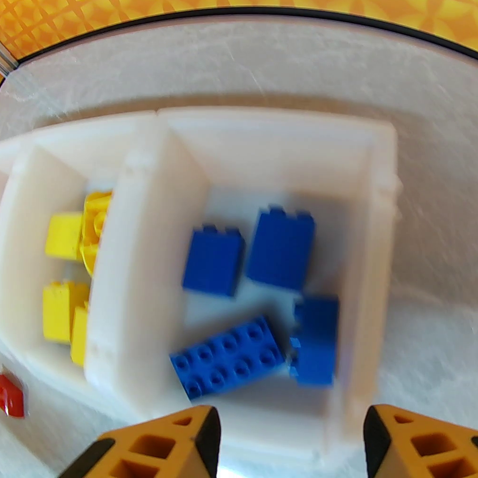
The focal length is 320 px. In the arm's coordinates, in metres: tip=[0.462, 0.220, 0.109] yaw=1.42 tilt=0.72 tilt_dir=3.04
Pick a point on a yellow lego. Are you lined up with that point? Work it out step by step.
Yellow lego: pixel (61, 297)
Spot straight below the gripper: (295, 379)
Gap right in the image ≈ -0.162 m
Gap up in the image ≈ 0.040 m
Image right, in the arm's axes = (cos(yaw), sin(yaw)) = (cos(1.42), sin(1.42)) = (0.150, 0.989)
Image up, in the arm's axes = (-sin(yaw), cos(yaw)) = (-0.989, 0.150)
Move = gap right × image right + gap up × image up = -0.162 × (0.150, 0.989) + 0.040 × (-0.989, 0.150) = (-0.064, -0.154) m
Target = tip + move = (0.462, 0.220) + (-0.064, -0.154) = (0.398, 0.066) m
Distance to move = √((-0.064)² + (-0.154)²) = 0.167 m
Lined up (within 0.02 m)? 0.167 ≥ 0.02, so no
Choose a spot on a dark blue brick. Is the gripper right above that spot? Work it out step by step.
Dark blue brick: pixel (212, 266)
Spot straight below the gripper: (295, 379)
Gap right in the image ≈ -0.048 m
Gap up in the image ≈ 0.063 m
Image right, in the arm's axes = (cos(yaw), sin(yaw)) = (cos(1.42), sin(1.42)) = (0.150, 0.989)
Image up, in the arm's axes = (-sin(yaw), cos(yaw)) = (-0.989, 0.150)
Move = gap right × image right + gap up × image up = -0.048 × (0.150, 0.989) + 0.063 × (-0.989, 0.150) = (-0.070, -0.038) m
Target = tip + move = (0.462, 0.220) + (-0.070, -0.038) = (0.392, 0.182) m
Distance to move = √((-0.070)² + (-0.038)²) = 0.080 m
Lined up (within 0.02 m)? 0.080 ≥ 0.02, so no
